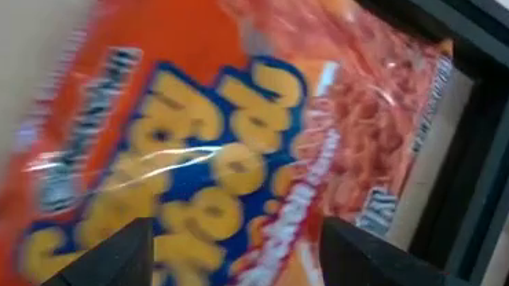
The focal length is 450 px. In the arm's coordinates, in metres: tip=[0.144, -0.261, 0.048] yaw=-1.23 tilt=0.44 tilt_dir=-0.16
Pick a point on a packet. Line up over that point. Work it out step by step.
Packet: at (230, 113)
Going straight down, the gripper lands at: (214, 228)
Error right in the image ≈ 0.005 m
Error up in the image ≈ 0.036 m
Image right, in the arm's axes = (cos(yaw), sin(yaw)) = (cos(-1.23), sin(-1.23)) = (0.334, -0.942)
Image up, in the arm's axes = (-sin(yaw), cos(yaw)) = (0.942, 0.334)
Move = error right · image right + error up · image up = 0.005 · (0.334, -0.942) + 0.036 · (0.942, 0.334) = (0.036, 0.007) m
New position = tip + move = (0.144, -0.261) + (0.036, 0.007) = (0.180, -0.254) m
Length of the move = √(0.036² + 0.007²) = 0.037 m
Already lined up (within 0.02 m)? 0.037 ≥ 0.02, so no
